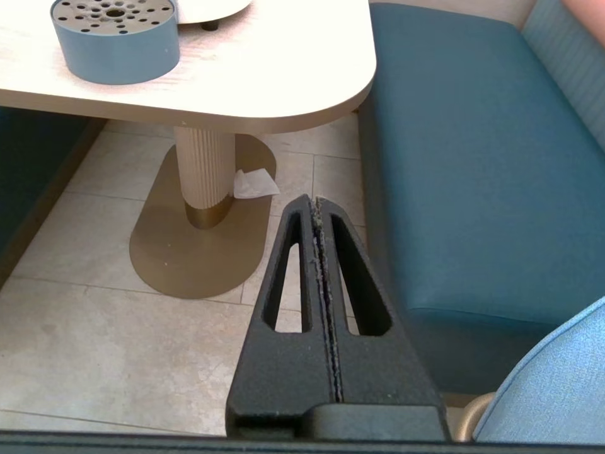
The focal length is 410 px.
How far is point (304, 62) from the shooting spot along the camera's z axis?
1.485ft

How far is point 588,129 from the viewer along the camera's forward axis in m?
0.987

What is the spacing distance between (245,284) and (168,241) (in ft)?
0.855

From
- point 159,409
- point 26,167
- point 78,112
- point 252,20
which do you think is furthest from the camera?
point 26,167

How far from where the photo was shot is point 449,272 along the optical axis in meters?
0.658

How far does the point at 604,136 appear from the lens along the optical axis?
0.944 metres

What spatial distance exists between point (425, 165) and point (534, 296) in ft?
1.017

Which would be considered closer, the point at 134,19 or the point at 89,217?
the point at 134,19

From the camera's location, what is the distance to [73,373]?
877mm

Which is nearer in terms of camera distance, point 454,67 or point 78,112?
point 78,112

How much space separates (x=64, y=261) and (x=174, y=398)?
0.488m

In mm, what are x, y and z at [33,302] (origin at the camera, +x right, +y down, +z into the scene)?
(-673, 190, 959)

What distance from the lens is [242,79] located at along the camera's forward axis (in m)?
0.419

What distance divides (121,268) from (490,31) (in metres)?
1.282

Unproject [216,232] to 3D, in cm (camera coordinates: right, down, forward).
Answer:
(-25.1, 1.6, 116.2)

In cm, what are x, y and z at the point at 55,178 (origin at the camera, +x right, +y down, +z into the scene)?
(-70.6, -13.8, 110.6)

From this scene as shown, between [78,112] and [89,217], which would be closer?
[78,112]

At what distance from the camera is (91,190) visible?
3.957ft

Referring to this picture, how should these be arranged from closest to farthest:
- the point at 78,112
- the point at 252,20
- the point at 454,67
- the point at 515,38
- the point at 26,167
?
the point at 78,112 < the point at 252,20 < the point at 26,167 < the point at 454,67 < the point at 515,38

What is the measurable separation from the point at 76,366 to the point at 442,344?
0.787m

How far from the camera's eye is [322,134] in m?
1.517

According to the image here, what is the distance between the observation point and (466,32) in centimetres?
124.2

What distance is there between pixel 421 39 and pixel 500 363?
0.910 m
